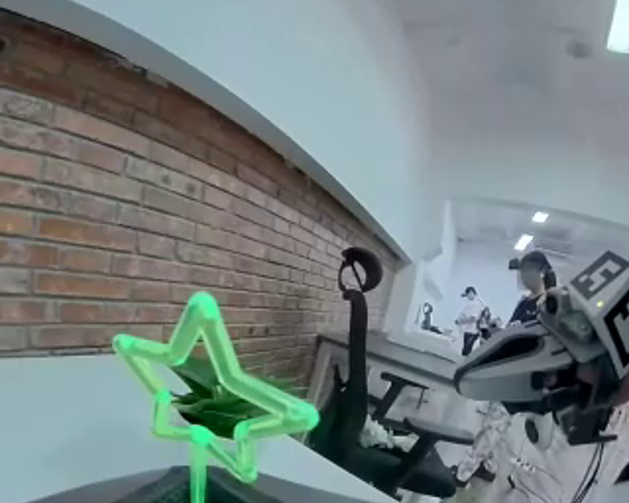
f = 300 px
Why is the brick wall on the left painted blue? The brick wall isn't blue; its bricks are reddish-brown.
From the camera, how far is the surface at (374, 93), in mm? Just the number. 1603
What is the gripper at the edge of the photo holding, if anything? Nothing visible
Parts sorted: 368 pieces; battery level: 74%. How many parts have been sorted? 368 pieces have been sorted.
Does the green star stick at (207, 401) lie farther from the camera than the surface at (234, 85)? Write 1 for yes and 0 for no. 0
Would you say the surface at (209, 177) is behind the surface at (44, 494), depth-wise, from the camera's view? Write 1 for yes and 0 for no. 1
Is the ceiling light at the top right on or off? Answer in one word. On
